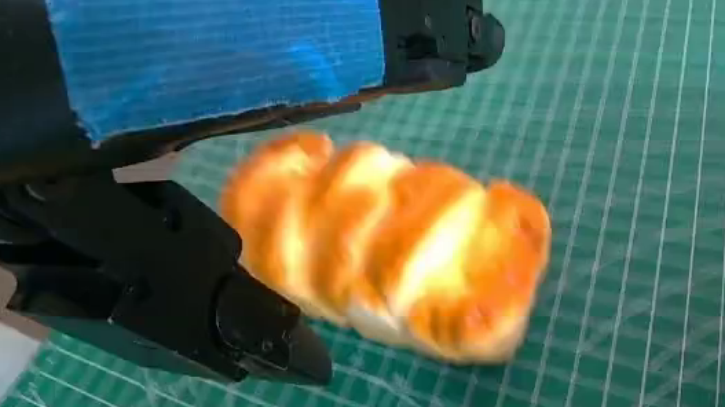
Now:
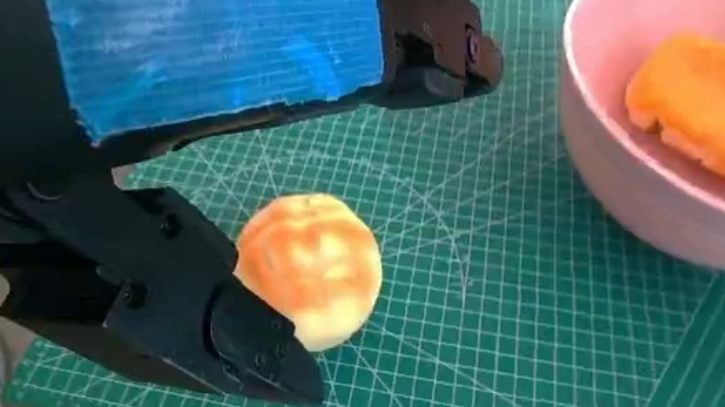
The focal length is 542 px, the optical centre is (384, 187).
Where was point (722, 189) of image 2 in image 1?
out of view
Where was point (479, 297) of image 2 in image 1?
out of view
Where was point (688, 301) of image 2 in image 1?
out of view
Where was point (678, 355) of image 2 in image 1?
out of view
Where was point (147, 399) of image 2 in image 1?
out of view
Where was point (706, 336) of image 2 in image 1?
out of view
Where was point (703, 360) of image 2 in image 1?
out of view
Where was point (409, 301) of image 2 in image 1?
out of view
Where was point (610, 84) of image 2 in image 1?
out of view
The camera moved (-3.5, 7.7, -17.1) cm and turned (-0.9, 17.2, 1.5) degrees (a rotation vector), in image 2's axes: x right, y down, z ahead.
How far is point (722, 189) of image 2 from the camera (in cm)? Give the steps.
Match in image 1: out of view, so can't triangulate
Depth ≈ 31.3 cm
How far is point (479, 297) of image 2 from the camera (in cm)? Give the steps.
Match in image 1: out of view, so can't triangulate
Depth ≈ 28.7 cm
